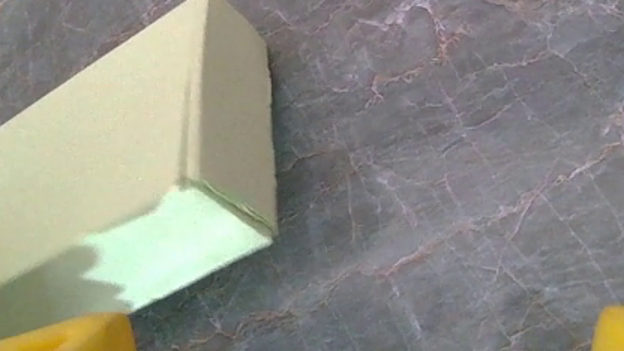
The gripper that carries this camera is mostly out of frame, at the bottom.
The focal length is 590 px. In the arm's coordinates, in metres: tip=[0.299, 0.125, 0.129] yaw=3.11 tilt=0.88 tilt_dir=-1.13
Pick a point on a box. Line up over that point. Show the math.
Box: pixel (98, 165)
Where the gripper would land: (532, 315)
Gap right in the picture ≈ -0.134 m
Gap up in the picture ≈ 0.052 m
Picture right, in the arm's axes = (cos(yaw), sin(yaw)) = (cos(3.11), sin(3.11)) = (-1.000, 0.032)
Picture up, in the arm's axes = (-sin(yaw), cos(yaw)) = (-0.032, -1.000)
Move = gap right × picture right + gap up × picture up = -0.134 × (-1.000, 0.032) + 0.052 × (-0.032, -1.000) = (0.132, -0.056) m
Target = tip + move = (0.299, 0.125) + (0.132, -0.056) = (0.431, 0.069) m
Length of the move = √(0.132² + (-0.056)²) = 0.143 m
Lined up to begin with (within 0.02 m)? 0.143 ≥ 0.02, so no
